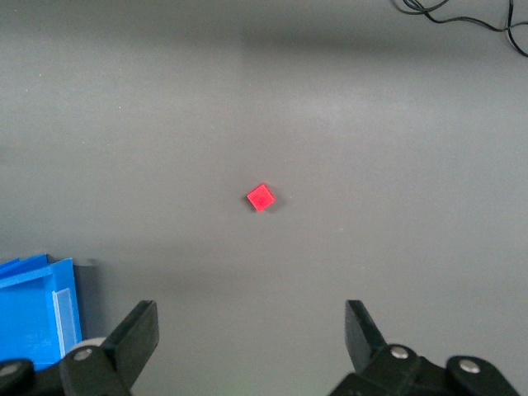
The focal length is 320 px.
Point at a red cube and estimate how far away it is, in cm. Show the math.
Position in the image: (261, 197)
Edges: (252, 204), (270, 190)
Size in the image = sqrt((270 - 252)**2 + (204 - 190)**2) = 23 px
Actual size ~ 4.0 cm
Depth = focal length * actual size / size in the image = 320 * 4.0 / 23 = 55.7 cm
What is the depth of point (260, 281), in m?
0.61
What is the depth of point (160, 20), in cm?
54.7
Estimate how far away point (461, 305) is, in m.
0.61
